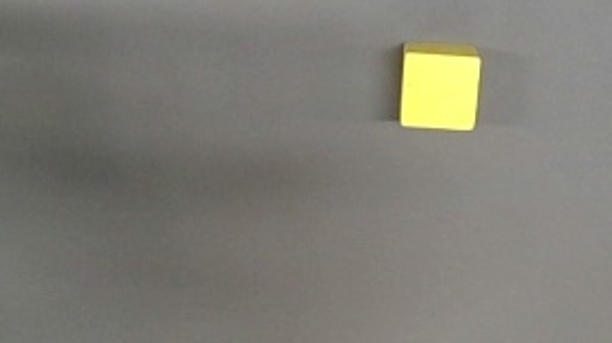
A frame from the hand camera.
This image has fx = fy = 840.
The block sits 54.6 cm from the camera.
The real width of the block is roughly 5.3 cm.
